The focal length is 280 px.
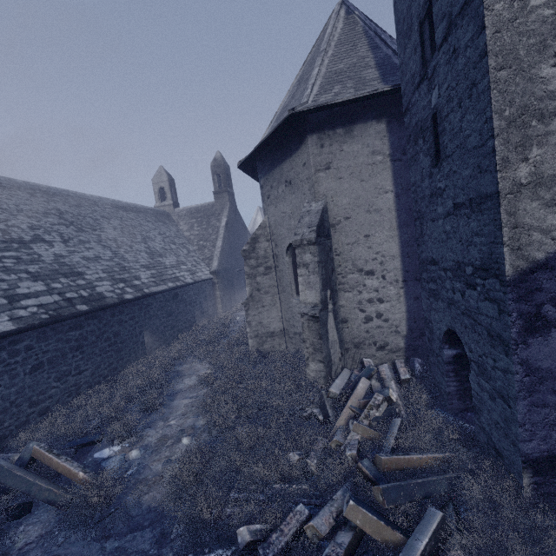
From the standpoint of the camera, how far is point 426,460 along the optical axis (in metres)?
4.27

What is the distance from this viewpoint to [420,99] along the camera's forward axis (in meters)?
5.23

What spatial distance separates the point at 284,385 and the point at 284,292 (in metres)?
3.71

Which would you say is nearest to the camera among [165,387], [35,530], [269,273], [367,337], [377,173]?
[35,530]

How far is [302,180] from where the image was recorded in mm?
8070

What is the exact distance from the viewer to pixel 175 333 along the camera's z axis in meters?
13.8

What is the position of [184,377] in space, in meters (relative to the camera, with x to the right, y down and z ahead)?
(-3.21, 3.42, 9.56)

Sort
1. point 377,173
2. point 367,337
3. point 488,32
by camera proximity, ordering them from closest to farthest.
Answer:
point 488,32 → point 377,173 → point 367,337

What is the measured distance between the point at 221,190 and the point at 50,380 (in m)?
19.1

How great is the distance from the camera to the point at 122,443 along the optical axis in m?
6.05

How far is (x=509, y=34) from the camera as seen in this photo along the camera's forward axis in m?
3.07

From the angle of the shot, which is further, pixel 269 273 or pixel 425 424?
pixel 269 273

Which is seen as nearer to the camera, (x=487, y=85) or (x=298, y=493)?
(x=487, y=85)

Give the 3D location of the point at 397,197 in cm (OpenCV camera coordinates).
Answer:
(313, -211, 729)

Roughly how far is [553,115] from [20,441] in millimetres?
11170

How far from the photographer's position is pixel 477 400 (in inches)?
175

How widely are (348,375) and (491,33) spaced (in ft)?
22.1

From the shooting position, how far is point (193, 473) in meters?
4.87

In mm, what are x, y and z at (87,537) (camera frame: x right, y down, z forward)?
(-2840, 3862, 4141)

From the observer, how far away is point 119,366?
10125 mm

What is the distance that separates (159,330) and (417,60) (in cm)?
1264

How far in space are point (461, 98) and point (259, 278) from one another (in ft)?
25.1

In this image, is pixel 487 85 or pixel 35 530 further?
pixel 35 530
